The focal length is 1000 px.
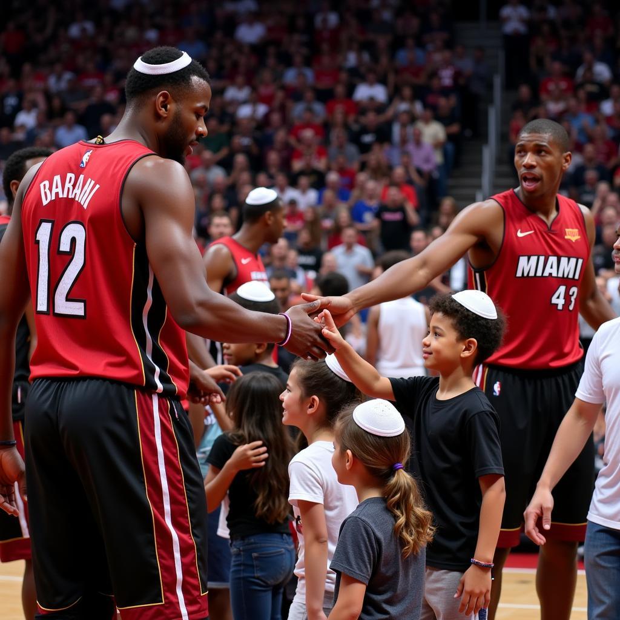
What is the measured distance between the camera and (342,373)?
13.7 feet

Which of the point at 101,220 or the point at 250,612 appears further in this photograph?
the point at 250,612

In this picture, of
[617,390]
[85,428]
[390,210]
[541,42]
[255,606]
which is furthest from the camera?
[541,42]

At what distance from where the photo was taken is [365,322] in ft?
41.8

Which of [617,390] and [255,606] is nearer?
[617,390]

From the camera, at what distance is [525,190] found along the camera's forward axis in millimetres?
4922

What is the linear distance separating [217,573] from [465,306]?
2.06 meters

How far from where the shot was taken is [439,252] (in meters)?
4.75

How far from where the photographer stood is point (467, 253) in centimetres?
515

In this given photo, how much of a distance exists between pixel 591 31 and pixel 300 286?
9.30 metres

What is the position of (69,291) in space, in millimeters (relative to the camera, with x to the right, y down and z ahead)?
(-756, -58, 3162)

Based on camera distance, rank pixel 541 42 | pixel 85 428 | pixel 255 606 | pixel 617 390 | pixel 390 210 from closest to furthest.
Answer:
pixel 85 428 → pixel 617 390 → pixel 255 606 → pixel 390 210 → pixel 541 42

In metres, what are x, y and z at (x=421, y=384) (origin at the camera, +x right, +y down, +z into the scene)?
(0.46, 0.31, 4.20)

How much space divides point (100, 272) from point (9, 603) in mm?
4008

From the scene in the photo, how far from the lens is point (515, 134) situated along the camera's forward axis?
1602cm

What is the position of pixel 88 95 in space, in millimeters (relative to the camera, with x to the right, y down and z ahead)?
(-4357, -4214, 19719)

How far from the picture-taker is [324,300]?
4.09m

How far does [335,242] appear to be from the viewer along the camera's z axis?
1380 centimetres

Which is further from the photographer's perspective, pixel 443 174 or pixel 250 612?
pixel 443 174

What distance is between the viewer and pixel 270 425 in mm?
4605

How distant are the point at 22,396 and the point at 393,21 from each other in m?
16.1

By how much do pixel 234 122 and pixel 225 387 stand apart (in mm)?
12699

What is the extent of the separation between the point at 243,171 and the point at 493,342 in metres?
12.3
